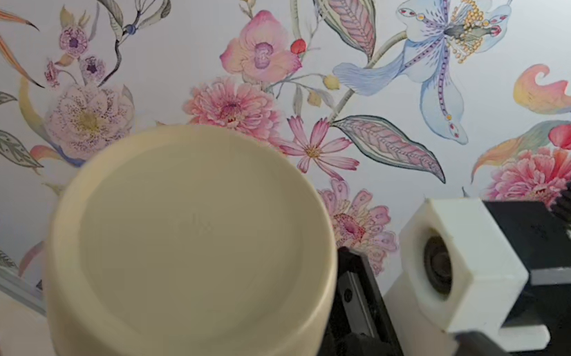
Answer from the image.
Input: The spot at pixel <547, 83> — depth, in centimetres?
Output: about 59.4 centimetres
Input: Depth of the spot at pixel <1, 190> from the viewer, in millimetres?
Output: about 622 millimetres
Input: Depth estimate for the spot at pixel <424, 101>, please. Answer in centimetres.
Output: about 59.6 centimetres
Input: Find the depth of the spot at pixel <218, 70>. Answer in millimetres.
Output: about 565 millimetres
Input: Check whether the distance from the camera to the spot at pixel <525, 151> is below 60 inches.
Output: yes
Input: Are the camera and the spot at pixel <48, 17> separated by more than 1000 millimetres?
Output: no
